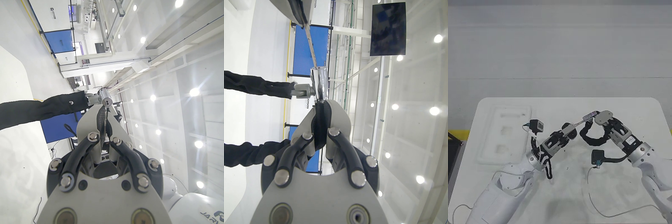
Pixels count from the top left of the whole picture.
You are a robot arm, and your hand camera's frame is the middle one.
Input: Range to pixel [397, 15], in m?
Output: 2.384 m
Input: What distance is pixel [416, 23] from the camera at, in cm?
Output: 321.2 cm
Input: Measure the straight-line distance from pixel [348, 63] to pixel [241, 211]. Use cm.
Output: 538.7 cm
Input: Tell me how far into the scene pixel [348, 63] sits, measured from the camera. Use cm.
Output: 472.1 cm
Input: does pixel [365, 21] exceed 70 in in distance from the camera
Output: yes
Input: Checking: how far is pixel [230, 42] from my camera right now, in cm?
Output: 25.8 cm
